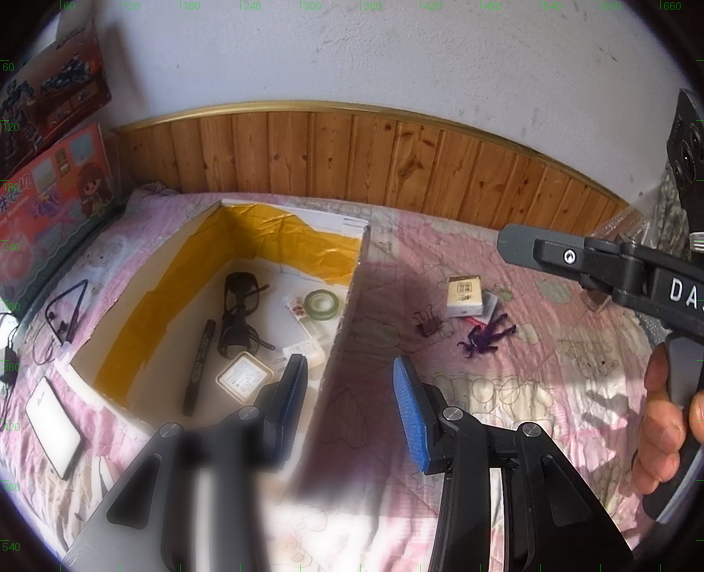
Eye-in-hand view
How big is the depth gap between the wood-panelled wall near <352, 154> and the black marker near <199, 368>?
25.0 cm
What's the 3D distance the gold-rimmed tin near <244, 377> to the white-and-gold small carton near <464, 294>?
31.3 cm
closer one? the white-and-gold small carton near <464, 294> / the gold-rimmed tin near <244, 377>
The gold-rimmed tin
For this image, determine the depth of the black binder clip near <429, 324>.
36.5 cm
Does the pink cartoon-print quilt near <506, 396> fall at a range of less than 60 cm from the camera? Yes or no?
Yes
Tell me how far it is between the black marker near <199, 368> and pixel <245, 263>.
19.3 cm
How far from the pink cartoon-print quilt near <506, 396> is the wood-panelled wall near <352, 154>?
52.4 cm
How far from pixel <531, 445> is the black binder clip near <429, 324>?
31.6 cm
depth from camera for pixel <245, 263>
41.1 cm
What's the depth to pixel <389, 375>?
30.8 cm
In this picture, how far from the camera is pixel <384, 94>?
43.0 cm
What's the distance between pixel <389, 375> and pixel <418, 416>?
24.2 cm
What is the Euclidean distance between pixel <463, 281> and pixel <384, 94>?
39.1 cm
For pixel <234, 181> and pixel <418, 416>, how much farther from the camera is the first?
50.6 cm
